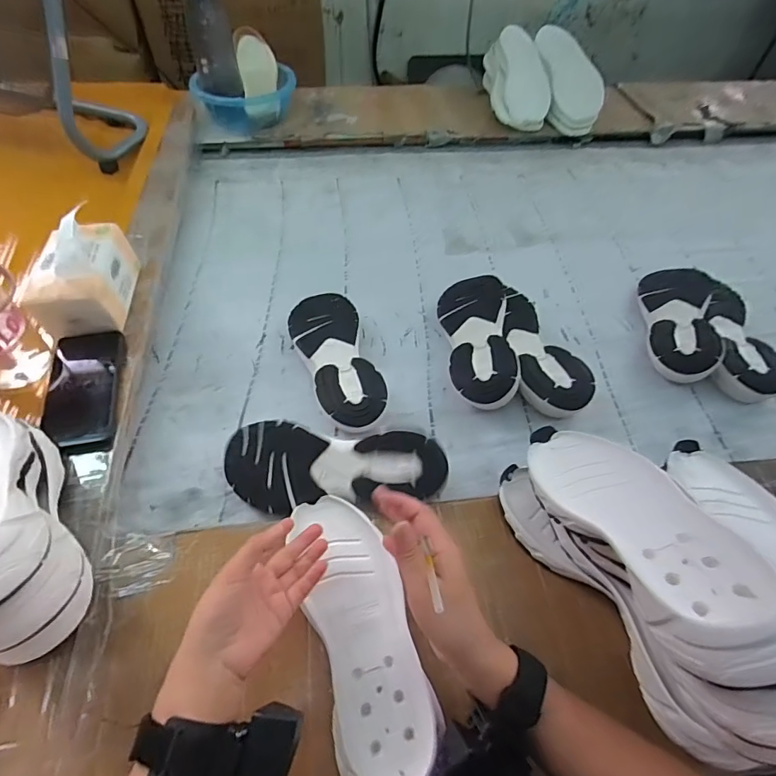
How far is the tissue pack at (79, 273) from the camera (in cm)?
61.3
